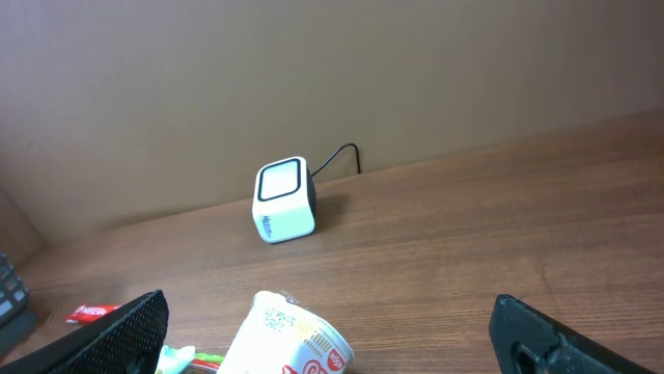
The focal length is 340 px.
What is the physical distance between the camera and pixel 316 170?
25.98 inches

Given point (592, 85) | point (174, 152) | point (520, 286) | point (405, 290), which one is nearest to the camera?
point (520, 286)

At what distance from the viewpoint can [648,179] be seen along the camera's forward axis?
38.0 centimetres

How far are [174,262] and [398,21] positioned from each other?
53.2 centimetres

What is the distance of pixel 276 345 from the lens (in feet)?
0.75

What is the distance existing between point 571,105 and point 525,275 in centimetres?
35.3

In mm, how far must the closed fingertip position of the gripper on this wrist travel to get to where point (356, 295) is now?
286

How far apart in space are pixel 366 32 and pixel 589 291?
440 millimetres

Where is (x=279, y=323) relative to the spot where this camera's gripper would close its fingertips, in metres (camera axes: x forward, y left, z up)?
(0.145, 0.035, -0.063)

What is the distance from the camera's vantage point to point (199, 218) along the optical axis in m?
0.70

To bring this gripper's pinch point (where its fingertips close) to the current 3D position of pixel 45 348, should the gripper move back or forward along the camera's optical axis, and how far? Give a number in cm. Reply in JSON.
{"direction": "back", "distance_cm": 3.2}

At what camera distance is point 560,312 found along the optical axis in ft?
0.90

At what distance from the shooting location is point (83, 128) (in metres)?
0.71

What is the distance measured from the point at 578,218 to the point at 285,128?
1.525ft

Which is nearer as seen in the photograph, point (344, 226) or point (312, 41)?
point (344, 226)

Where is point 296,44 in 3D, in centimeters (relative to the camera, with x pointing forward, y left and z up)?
(55.3, 5.4, 23.3)

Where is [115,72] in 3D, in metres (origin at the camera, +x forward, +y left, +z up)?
(0.635, 0.406, 0.217)

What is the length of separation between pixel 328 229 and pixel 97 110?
553 mm

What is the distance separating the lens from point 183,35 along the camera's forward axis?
579 mm

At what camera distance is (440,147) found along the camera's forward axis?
1.952 feet

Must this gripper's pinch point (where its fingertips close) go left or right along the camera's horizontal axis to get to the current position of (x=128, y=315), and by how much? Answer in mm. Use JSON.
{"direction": "left", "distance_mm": 46}

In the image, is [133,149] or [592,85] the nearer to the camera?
[592,85]

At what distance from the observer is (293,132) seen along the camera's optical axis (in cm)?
63.1

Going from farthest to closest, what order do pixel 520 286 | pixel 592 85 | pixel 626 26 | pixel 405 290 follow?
pixel 592 85, pixel 626 26, pixel 405 290, pixel 520 286

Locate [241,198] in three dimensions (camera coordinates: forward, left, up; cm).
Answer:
(73.1, 19.0, -2.8)

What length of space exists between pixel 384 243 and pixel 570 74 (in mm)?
387
